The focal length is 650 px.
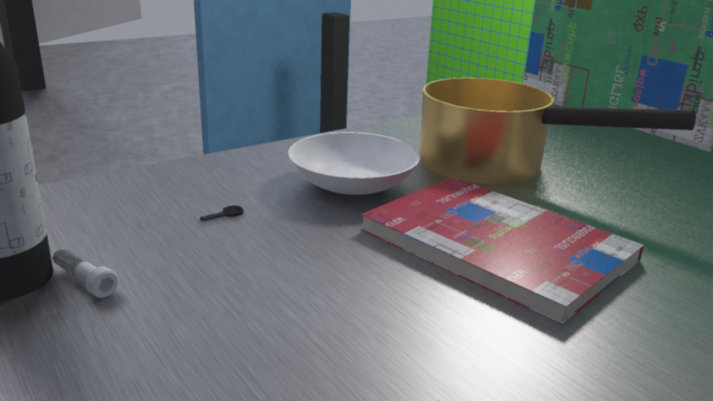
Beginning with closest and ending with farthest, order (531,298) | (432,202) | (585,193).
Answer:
(531,298)
(432,202)
(585,193)

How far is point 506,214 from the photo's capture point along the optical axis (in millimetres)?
697

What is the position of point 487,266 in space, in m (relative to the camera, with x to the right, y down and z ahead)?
(0.119, 0.060, 0.593)

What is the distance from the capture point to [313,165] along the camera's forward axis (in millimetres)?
824

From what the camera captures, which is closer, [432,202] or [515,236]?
[515,236]

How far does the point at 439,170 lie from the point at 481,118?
9.4 centimetres

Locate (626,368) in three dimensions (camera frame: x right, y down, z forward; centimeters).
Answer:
(20.6, 12.8, 49.5)

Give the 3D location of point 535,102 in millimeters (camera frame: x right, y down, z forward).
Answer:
(247, -135, 895)

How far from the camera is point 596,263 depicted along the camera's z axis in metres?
0.605

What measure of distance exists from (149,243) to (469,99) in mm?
510

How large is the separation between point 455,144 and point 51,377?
527mm

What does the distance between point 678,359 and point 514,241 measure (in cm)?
18.3

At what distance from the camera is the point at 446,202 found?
28.31 inches

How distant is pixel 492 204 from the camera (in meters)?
0.718

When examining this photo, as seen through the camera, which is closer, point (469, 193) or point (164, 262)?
point (164, 262)

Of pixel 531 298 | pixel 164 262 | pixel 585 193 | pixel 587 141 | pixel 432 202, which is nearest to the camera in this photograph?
pixel 531 298

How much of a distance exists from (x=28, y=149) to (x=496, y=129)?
0.511 m

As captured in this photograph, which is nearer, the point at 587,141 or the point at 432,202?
the point at 432,202

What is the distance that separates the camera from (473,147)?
2.640 feet

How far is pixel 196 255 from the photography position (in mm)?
628

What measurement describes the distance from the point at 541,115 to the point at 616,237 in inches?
8.21

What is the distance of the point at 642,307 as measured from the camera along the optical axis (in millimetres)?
574

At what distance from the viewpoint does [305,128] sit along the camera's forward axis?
7.798ft
